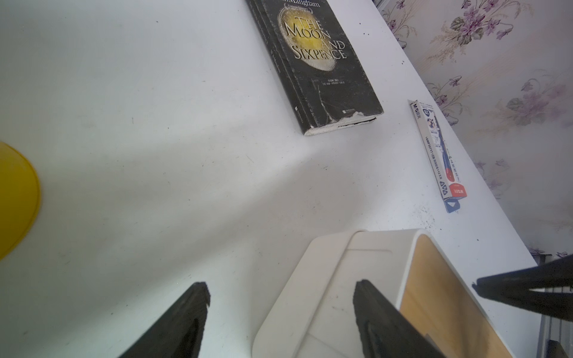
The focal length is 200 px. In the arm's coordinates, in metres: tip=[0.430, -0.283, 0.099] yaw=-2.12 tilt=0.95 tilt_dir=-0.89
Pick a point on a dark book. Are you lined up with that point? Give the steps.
Dark book: at (331, 95)
Spot straight below the gripper: (238, 280)
Gap right in the picture ≈ 0.103 m
Gap up in the picture ≈ 0.211 m
Picture right, in the arm's axes = (cos(yaw), sin(yaw)) = (cos(-2.12), sin(-2.12)) = (-0.522, -0.853)
Picture up, in the arm's axes = (-sin(yaw), cos(yaw)) = (0.853, -0.522)
Move = gap right × picture right + gap up × picture up = 0.103 × (-0.522, -0.853) + 0.211 × (0.853, -0.522) = (0.126, -0.198) m
Target = tip + move = (0.430, -0.283) + (0.126, -0.198) = (0.556, -0.481) m
Length of the move = √(0.126² + (-0.198)²) = 0.235 m
Lined up (within 0.02 m)? 0.235 ≥ 0.02, so no
